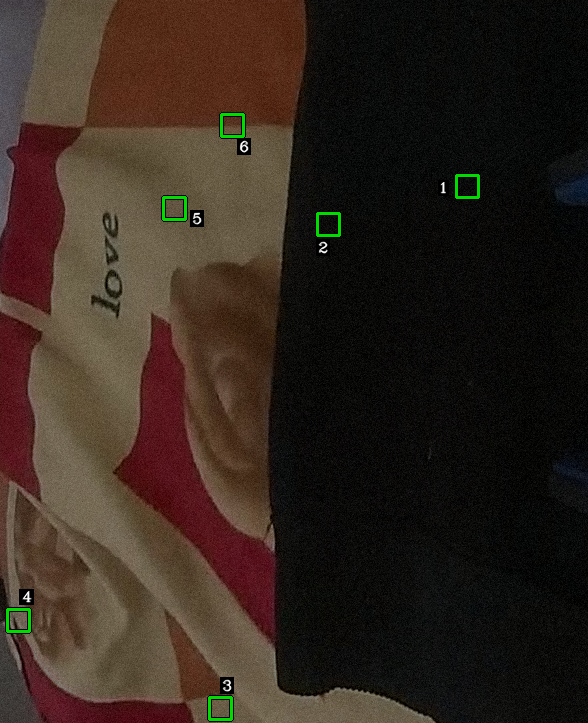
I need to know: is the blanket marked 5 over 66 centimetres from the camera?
No
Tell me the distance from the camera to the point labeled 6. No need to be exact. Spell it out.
Twenty-five centimetres
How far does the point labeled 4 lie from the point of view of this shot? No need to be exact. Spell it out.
Sixty-four centimetres
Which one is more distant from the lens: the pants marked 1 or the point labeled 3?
The point labeled 3
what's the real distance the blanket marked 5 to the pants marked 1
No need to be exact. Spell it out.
Eighteen centimetres
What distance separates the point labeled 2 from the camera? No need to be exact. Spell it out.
Fifteen centimetres
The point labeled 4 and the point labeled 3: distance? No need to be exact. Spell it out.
Twenty-seven centimetres
